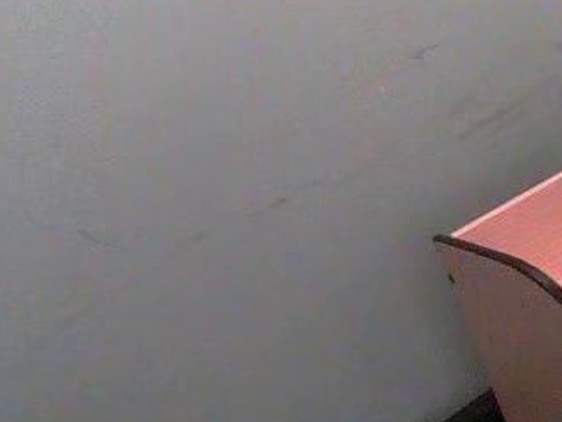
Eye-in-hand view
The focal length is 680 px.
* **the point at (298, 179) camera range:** 389 mm
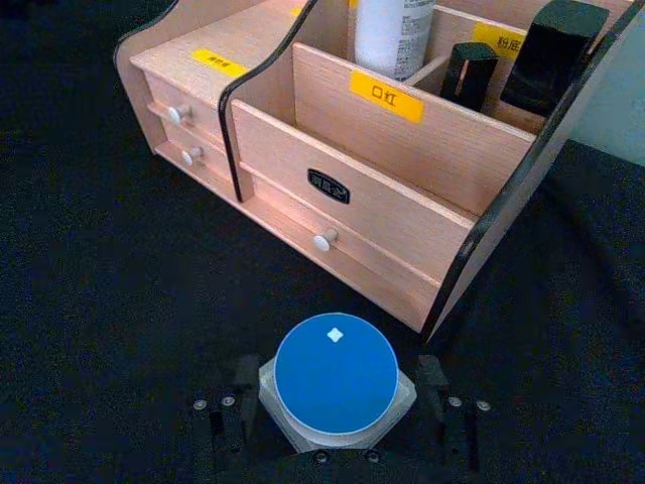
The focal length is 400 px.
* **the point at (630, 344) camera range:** 230 mm
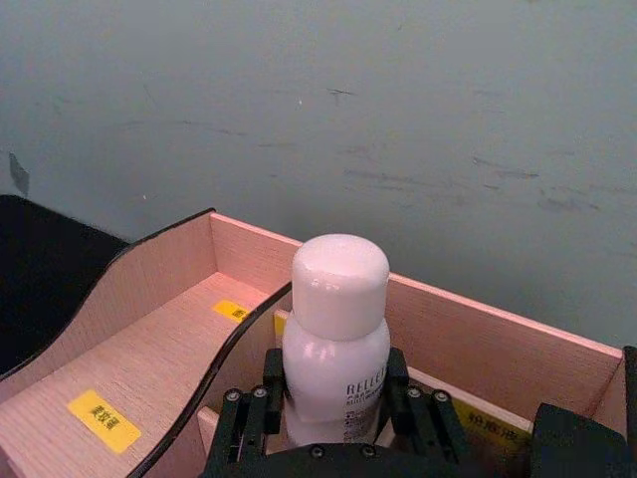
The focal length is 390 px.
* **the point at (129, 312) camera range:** 268 mm
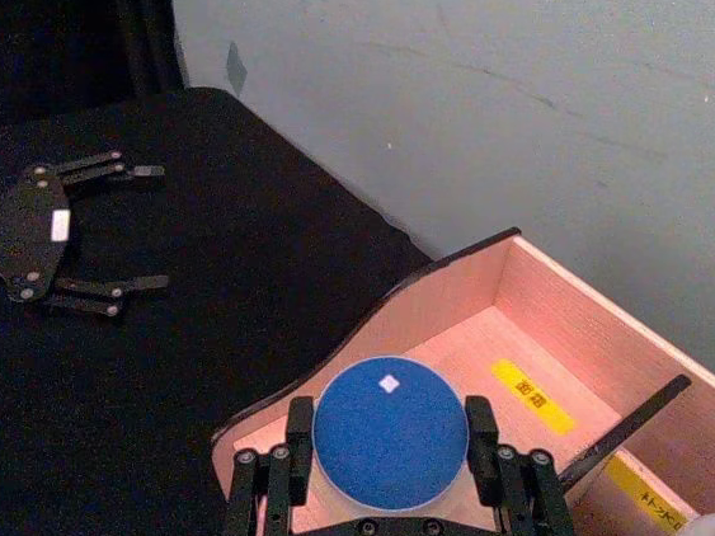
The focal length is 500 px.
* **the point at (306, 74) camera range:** 541 mm
